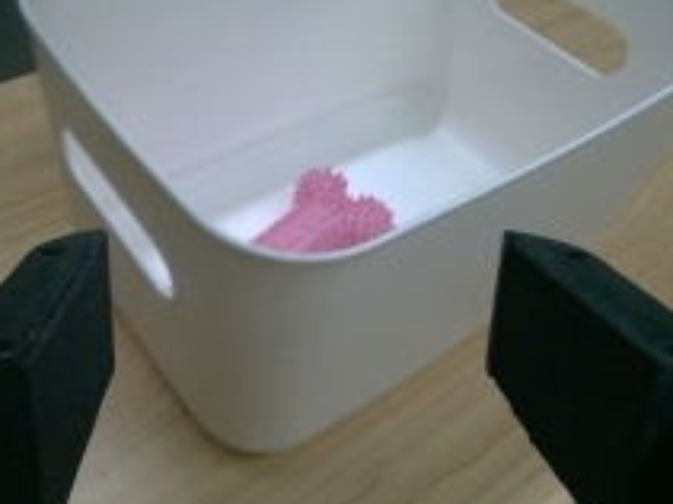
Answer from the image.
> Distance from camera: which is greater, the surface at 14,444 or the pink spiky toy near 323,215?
The pink spiky toy near 323,215, it's more distant.
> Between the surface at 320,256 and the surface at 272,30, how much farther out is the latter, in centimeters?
My estimate is 18.0 cm.
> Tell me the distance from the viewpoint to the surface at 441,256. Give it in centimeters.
It's roughly 22.4 cm from the lens.
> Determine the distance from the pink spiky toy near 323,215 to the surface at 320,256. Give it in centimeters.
Around 16.4 cm, point to point.
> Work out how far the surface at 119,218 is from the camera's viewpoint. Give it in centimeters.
I'd estimate 26.5 cm.
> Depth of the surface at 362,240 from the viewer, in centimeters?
Depth: 34.5 cm.
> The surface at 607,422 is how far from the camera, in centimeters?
8.1 cm.
